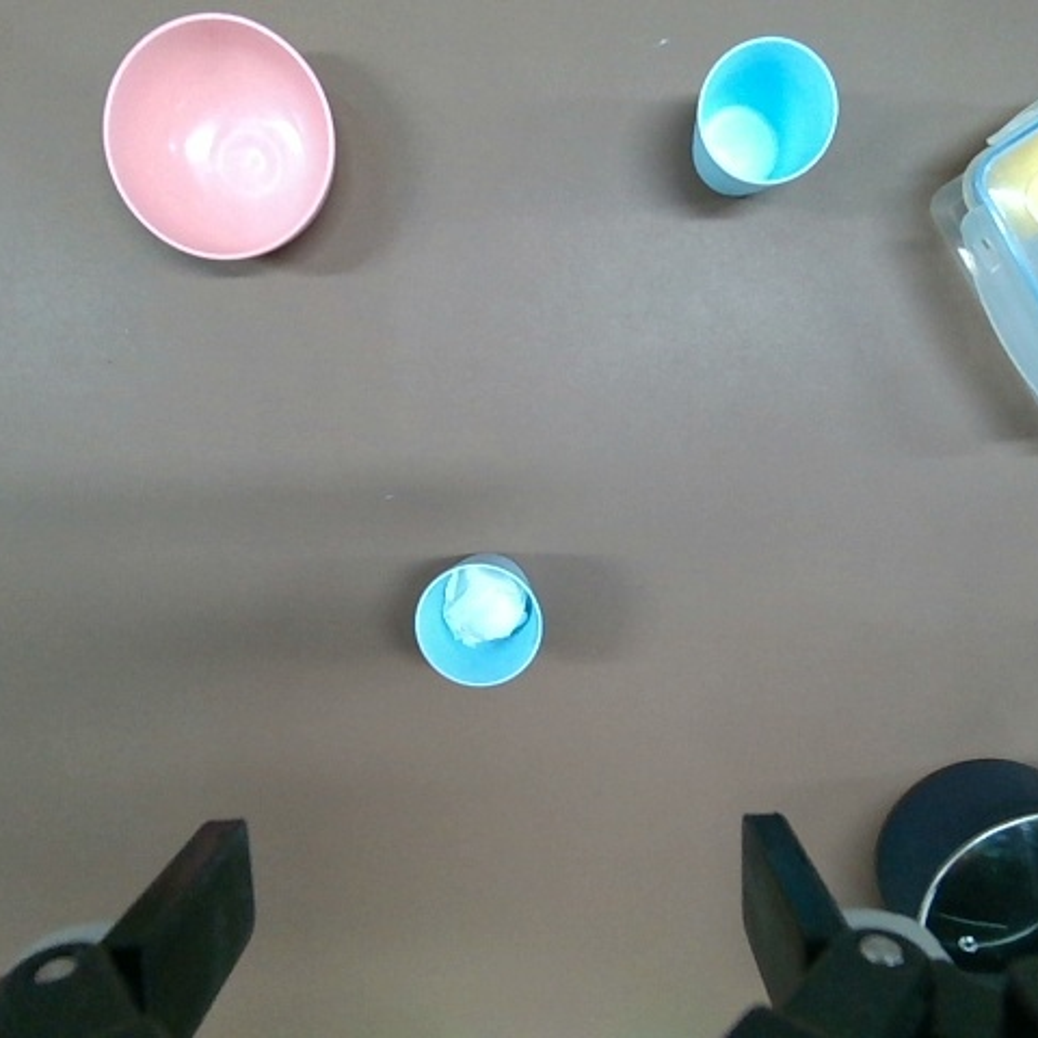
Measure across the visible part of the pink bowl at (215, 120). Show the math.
Physical size ≈ 13.4 cm
Edges: (104, 136), (334, 136)
Size in the image = 334 - 104 = 230 px
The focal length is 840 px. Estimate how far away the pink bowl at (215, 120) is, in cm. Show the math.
Distance = focal length · physical size / size in the image = 840 · 13.4 / 230 = 48.9 cm
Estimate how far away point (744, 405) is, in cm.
56.1
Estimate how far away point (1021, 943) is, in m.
0.598
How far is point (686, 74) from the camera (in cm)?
52.5
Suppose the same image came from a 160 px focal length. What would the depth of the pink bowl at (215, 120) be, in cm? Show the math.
Distance = focal length · physical size / size in the image = 160 · 13.4 / 230 = 9.3 cm
